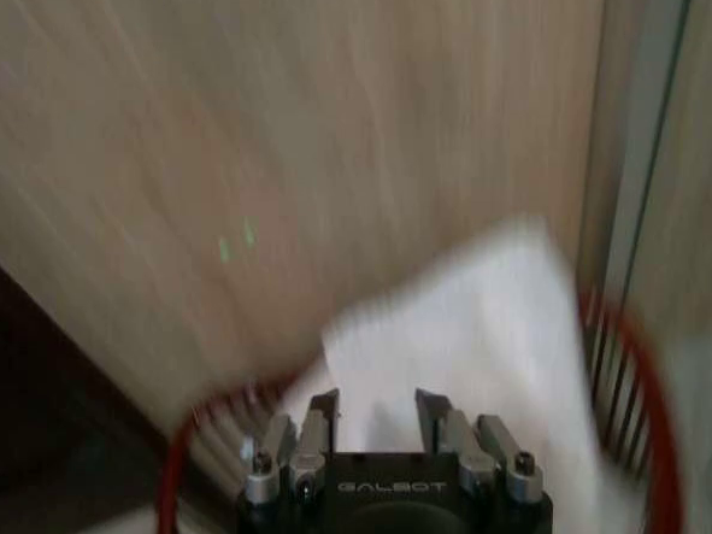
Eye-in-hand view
What is the direct line distance between the surface at (22, 329) and the surface at (448, 248)?
378 mm

What is the depth separation between the surface at (248, 37) and the surface at (64, 267), the farther of the two?
69 mm

Camera-to-surface at (22, 329) range?
337 mm

Compute the depth of the surface at (448, 248) in camera coordinates.
360 mm

Compute the norm of the vector from the surface at (157, 332) to the surface at (248, 37).
229 mm

Depth of the surface at (271, 260) from the viewer?
345 mm

